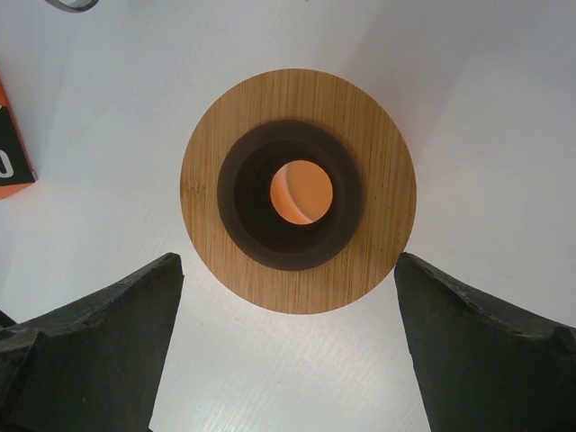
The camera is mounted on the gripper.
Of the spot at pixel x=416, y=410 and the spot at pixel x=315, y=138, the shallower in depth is the spot at pixel x=315, y=138.
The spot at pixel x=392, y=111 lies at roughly 27.4 centimeters from the camera.
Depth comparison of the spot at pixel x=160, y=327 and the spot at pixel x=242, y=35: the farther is the spot at pixel x=242, y=35.
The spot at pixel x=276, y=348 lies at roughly 32.8 centimeters from the camera.
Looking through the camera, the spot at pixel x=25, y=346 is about 6.6 centimeters away.
